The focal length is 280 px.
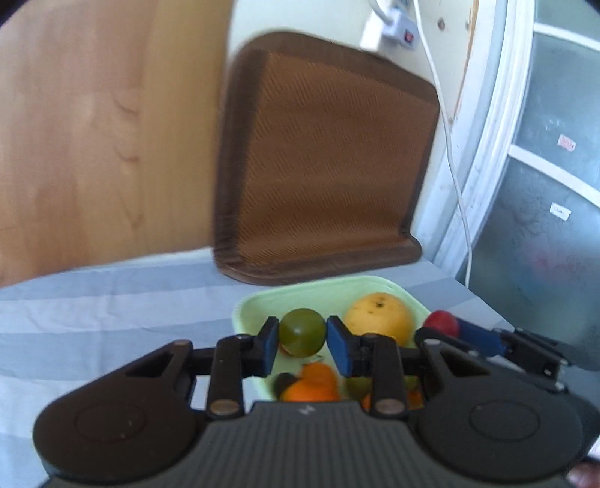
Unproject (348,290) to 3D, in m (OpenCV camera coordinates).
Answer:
(0.041, 0.033, 0.274)

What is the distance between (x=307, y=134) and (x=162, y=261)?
25.2 centimetres

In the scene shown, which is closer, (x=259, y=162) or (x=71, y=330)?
(x=71, y=330)

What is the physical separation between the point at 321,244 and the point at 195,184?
0.208m

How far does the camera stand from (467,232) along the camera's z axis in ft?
1.214

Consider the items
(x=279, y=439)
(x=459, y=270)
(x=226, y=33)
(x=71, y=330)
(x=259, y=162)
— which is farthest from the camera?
(x=459, y=270)

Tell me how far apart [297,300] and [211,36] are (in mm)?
296

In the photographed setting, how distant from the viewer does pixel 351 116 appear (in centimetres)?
33.7

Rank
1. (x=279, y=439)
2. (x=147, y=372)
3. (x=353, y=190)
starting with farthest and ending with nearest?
(x=353, y=190), (x=147, y=372), (x=279, y=439)

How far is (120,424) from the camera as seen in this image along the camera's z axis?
4.4cm

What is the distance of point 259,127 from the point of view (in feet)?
0.967

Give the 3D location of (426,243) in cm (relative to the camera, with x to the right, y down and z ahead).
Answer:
(26.1, -3.0, 56.8)

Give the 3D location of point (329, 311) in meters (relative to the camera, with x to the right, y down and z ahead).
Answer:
(0.023, 0.053, 0.269)

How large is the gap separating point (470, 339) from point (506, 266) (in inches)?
14.53

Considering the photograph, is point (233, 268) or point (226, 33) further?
point (233, 268)

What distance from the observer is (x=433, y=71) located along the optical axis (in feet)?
0.800

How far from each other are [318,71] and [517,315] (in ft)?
1.719

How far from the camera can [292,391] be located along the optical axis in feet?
0.520

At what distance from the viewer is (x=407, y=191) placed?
0.483 m

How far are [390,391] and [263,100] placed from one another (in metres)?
0.302

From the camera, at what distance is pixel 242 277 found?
338 mm

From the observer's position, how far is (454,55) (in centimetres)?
36.9

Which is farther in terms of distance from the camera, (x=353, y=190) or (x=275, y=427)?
(x=353, y=190)
